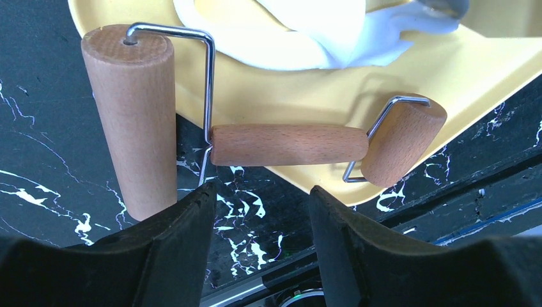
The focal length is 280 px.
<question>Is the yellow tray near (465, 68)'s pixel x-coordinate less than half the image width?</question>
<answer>no</answer>
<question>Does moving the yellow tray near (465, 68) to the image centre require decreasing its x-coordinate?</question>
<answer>yes</answer>
